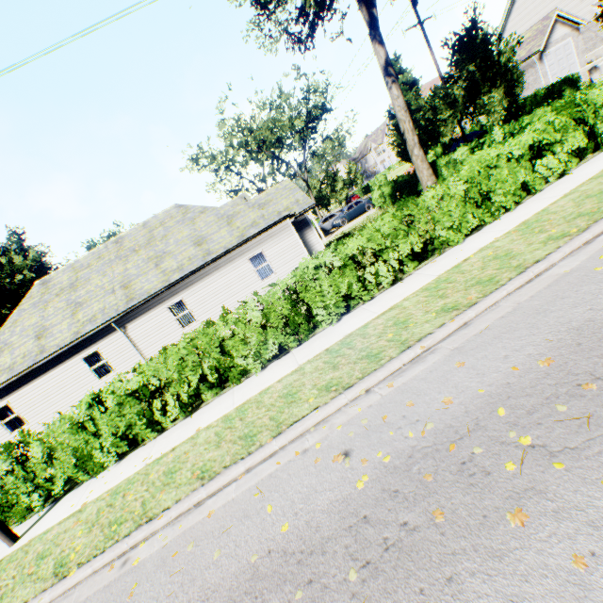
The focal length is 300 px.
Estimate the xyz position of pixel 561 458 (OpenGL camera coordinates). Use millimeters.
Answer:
(2310, -1396, -2684)

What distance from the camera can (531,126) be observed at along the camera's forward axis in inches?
367

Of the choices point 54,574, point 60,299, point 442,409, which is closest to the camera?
point 442,409

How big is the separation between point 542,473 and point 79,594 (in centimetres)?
620

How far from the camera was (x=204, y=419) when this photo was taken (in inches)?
279

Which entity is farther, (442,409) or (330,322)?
(330,322)

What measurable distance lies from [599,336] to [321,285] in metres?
5.42

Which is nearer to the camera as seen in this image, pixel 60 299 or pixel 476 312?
pixel 476 312

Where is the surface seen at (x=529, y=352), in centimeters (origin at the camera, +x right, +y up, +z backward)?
(297, -67, -392)

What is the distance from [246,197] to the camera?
29.7 meters

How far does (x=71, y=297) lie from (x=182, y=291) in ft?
22.7

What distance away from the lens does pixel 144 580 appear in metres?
3.95

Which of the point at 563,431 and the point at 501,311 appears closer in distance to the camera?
the point at 563,431

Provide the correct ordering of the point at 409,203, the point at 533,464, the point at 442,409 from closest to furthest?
1. the point at 533,464
2. the point at 442,409
3. the point at 409,203

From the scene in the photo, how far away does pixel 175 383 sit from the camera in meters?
7.66

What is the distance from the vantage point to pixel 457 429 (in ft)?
11.5

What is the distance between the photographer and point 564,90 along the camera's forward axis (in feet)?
78.3

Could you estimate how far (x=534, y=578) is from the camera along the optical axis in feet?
6.97

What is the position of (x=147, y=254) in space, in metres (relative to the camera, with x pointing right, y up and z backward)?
(-9.01, 2.73, -17.64)

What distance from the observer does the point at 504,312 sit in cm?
495

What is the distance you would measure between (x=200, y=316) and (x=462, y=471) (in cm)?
1528

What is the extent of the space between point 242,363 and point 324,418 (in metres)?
3.37

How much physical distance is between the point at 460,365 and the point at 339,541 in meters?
2.79
